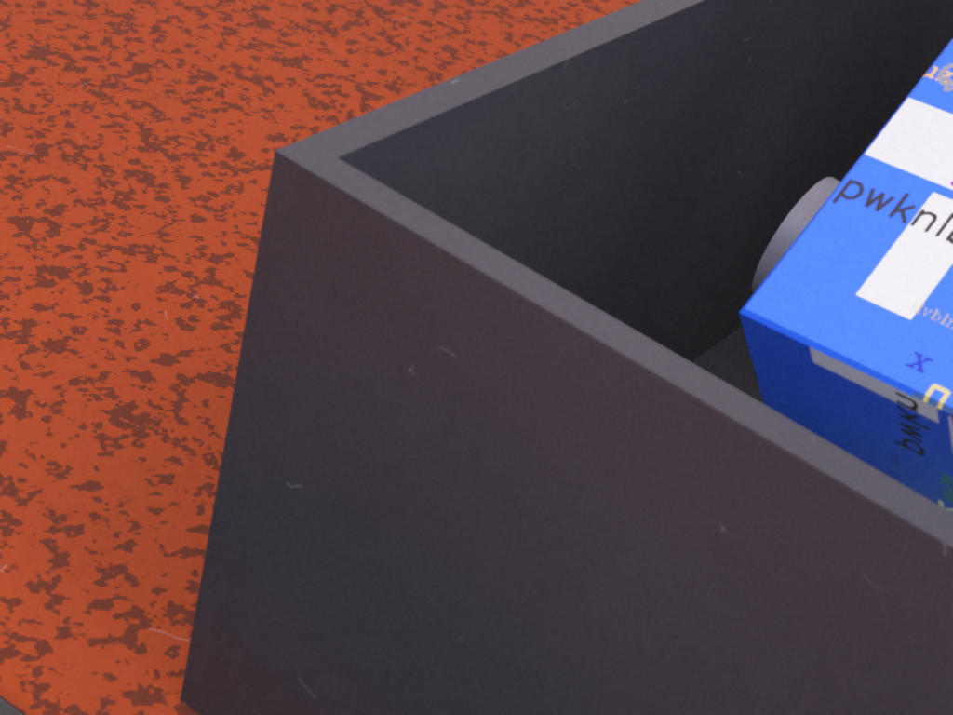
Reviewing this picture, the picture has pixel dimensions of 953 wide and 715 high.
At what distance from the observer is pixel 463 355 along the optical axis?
0.885 ft

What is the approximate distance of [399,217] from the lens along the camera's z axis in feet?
0.884

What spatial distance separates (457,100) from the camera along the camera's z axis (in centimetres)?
30.5

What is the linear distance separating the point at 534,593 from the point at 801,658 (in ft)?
0.148

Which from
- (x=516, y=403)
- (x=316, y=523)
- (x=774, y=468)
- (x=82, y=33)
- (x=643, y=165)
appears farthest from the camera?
(x=82, y=33)

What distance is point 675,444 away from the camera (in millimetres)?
252

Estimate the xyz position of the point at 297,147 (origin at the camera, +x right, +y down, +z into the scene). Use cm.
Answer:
(-2.8, -3.2, 28.0)

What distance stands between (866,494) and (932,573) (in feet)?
0.043

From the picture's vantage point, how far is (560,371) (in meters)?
0.260

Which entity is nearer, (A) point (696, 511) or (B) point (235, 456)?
(A) point (696, 511)

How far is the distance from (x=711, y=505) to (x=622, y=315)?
165mm

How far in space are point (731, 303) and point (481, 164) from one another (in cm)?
17.0

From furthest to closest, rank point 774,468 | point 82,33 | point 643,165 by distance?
point 82,33
point 643,165
point 774,468

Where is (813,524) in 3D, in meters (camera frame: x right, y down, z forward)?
(0.045, 0.022, 0.243)

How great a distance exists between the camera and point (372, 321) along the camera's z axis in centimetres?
27.8

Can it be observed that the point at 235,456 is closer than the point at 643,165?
Yes

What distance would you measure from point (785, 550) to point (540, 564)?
4.3cm

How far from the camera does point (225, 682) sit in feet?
1.096

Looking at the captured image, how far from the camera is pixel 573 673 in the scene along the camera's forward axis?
28.0 centimetres

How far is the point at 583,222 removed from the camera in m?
0.370

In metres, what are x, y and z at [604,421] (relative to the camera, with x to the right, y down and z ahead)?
(0.018, 0.009, 0.258)

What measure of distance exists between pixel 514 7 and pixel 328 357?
0.377 meters
